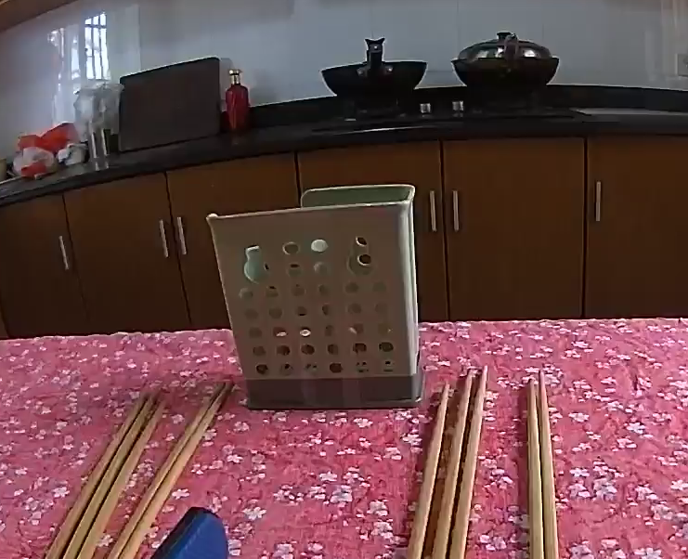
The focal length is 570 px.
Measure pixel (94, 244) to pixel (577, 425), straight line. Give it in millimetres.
1604mm
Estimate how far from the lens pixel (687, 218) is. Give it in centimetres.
138.0cm
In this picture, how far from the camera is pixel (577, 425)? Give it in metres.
0.336m
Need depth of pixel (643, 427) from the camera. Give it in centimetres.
32.2cm
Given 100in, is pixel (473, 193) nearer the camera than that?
Yes
